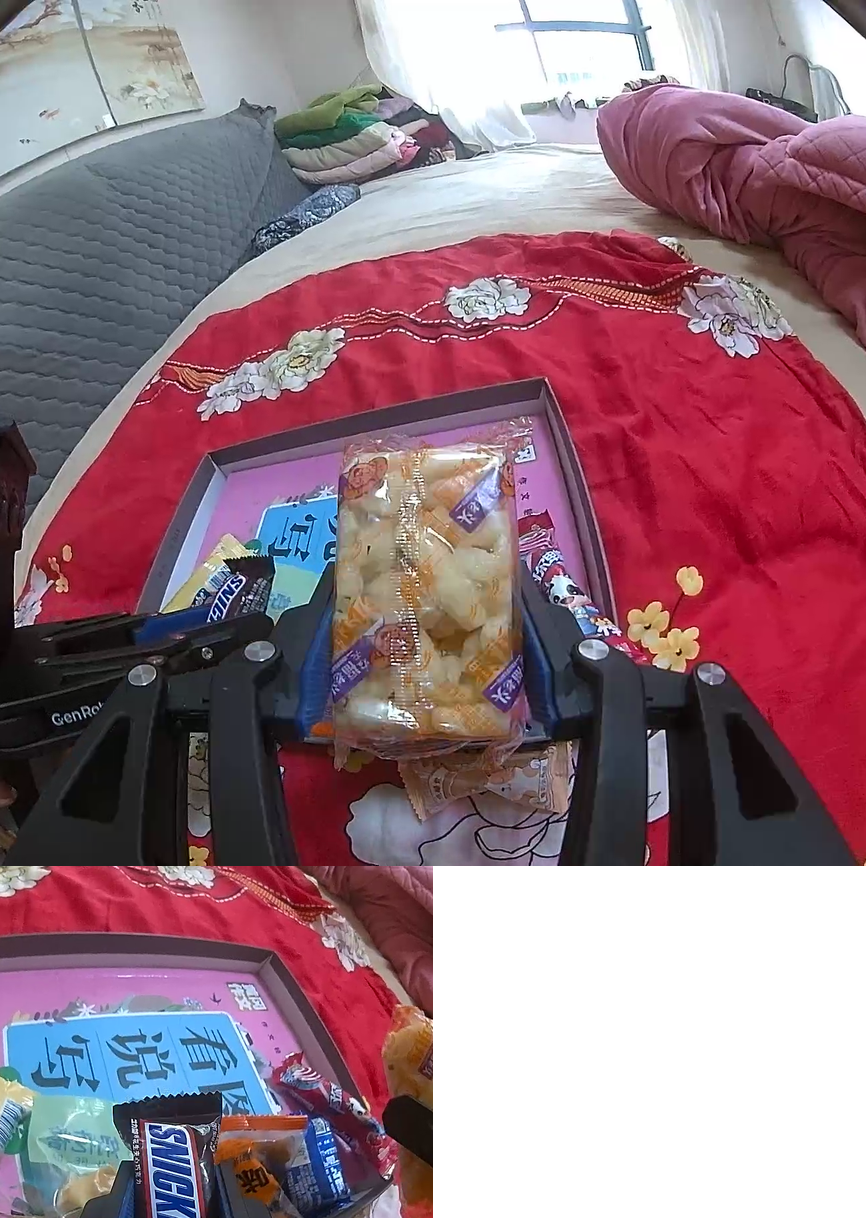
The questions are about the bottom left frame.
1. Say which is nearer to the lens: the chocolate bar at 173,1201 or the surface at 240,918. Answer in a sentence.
Looking at the chocolate bar at 173,1201 and the surface at 240,918, what sits nearer the lens is the chocolate bar at 173,1201.
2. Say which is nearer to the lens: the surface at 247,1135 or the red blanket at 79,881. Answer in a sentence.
Looking at the surface at 247,1135 and the red blanket at 79,881, what sits nearer the lens is the surface at 247,1135.
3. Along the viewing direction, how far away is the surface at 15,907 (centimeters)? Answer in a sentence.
The surface at 15,907 sits 22.7 cm from the camera.
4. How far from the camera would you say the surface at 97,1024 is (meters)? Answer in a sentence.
The estimated depth of the surface at 97,1024 from the camera is 0.202 m.
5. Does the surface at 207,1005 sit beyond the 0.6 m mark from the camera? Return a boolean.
False
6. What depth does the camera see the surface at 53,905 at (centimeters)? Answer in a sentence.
In camera coordinates, the surface at 53,905 has a depth of 24.5 cm.
